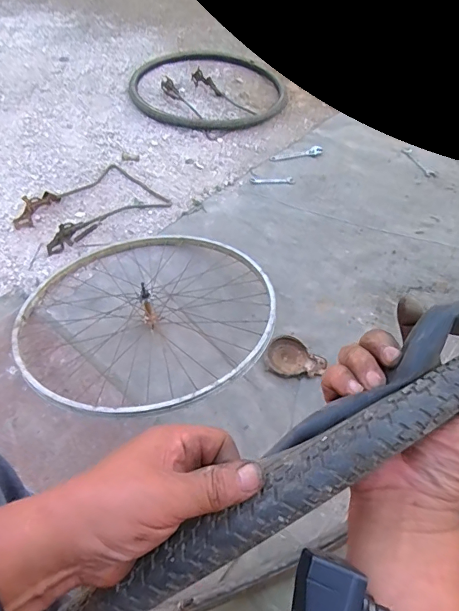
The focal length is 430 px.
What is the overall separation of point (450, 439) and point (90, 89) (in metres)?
1.726

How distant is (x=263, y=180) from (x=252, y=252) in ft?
1.058

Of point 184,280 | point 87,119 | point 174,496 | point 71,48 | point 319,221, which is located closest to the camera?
point 174,496

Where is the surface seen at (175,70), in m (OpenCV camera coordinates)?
(-0.213, -0.929, 1.696)

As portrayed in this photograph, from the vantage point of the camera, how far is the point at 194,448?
278 millimetres

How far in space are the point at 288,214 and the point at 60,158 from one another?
29.62 inches

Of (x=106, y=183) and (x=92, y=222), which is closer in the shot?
(x=92, y=222)

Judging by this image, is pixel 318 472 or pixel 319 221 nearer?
pixel 318 472

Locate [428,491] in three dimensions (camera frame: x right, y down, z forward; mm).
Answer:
(122, 114, 263)

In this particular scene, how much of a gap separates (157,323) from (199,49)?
4.593 ft

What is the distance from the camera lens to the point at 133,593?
262 mm

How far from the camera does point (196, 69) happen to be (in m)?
1.674

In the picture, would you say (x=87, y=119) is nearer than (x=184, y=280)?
No

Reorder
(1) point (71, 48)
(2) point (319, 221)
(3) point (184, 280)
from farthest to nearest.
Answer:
(1) point (71, 48) → (2) point (319, 221) → (3) point (184, 280)

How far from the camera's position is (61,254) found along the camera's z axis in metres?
1.172

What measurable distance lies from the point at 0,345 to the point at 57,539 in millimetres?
868

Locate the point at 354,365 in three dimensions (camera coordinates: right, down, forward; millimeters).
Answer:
(89, 43, 306)

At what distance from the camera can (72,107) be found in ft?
4.981

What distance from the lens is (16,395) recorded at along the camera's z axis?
90.8 cm

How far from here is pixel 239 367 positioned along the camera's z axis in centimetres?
84.8

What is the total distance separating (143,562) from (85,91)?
1700mm

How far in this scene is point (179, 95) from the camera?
160.5 cm

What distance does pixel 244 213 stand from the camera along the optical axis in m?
1.294
